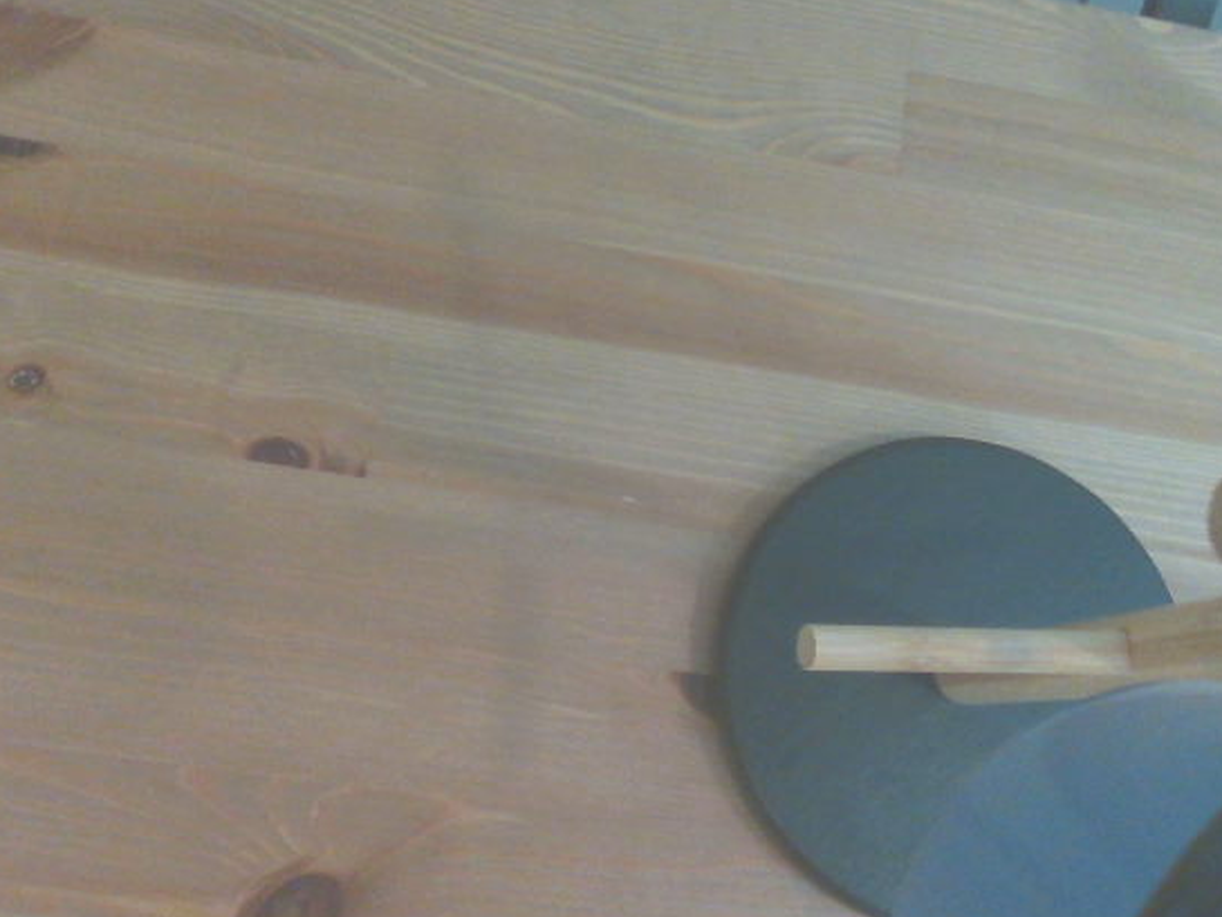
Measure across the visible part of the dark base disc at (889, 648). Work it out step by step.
Actual span ≈ 14.7 cm
Opposite edges: (752, 804), (1051, 467)
Apparent span = √((1051 - 752)² + (804 - 467)²) = 451 px
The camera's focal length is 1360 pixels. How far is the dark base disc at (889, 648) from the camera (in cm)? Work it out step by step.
Depth = focal length · actual span / apparent span = 1360 · 14.7 / 451 = 44.3 cm
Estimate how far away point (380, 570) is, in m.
0.421
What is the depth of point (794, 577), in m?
0.425
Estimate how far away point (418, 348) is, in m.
0.440
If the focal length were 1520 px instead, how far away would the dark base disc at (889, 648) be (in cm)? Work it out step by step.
Depth = focal length · actual span / apparent span = 1520 · 14.7 / 451 = 49.5 cm
